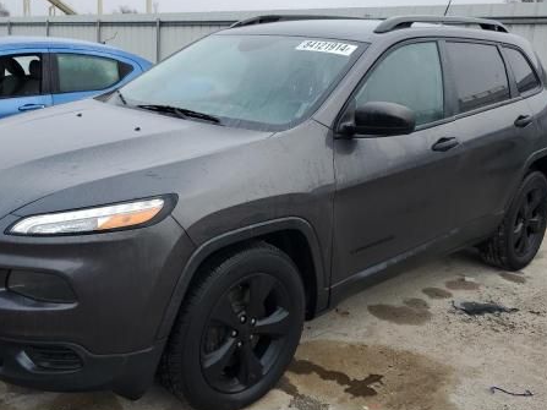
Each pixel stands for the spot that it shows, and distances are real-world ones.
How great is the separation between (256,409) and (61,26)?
15.9 m

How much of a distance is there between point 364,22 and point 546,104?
5.99 feet

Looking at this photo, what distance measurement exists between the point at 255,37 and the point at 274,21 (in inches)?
20.6

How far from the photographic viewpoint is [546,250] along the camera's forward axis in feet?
18.5

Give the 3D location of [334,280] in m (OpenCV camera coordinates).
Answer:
(0.30, 0.37, 3.10)

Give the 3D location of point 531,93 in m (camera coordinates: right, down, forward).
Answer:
(1.85, -0.80, 4.62)

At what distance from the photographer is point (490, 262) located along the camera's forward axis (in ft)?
16.3

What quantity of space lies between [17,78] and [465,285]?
4372 mm

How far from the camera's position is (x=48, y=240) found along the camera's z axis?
2125 mm

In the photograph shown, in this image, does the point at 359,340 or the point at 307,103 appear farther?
the point at 359,340

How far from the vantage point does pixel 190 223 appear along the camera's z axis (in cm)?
233

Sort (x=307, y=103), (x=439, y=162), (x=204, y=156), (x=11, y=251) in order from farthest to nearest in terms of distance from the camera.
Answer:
(x=439, y=162) > (x=307, y=103) > (x=204, y=156) > (x=11, y=251)

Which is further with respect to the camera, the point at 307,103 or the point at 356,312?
the point at 356,312

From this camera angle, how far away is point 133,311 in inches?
88.4

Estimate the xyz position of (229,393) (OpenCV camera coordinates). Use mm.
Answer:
(-195, 832, 2737)

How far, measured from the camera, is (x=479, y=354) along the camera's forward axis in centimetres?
360

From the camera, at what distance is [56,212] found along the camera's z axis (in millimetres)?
2176

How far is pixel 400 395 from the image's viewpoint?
3.11 m

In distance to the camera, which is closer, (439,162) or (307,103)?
(307,103)

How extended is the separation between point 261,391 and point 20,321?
1.20 m

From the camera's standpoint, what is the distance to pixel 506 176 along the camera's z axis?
14.1 ft

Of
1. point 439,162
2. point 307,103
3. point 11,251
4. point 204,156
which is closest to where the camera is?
point 11,251

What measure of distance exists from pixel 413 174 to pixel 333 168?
0.65 m
